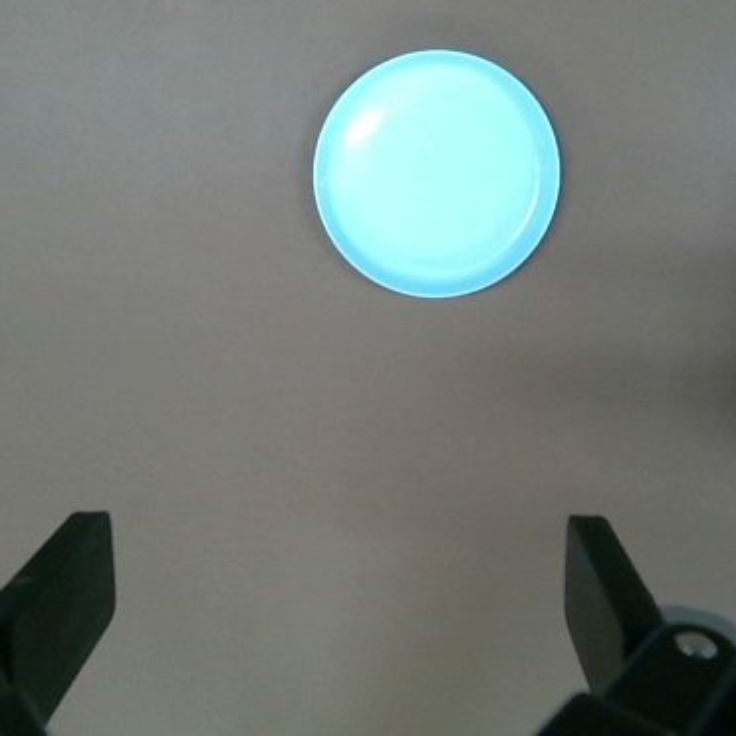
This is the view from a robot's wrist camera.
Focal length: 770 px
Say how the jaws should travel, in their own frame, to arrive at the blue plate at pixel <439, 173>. 49 mm to the right; 97 mm up; 436 mm forward.
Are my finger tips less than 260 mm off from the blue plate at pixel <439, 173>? No.
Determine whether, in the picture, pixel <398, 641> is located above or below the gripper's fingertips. Below.
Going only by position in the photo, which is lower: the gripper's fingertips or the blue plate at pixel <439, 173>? The gripper's fingertips.
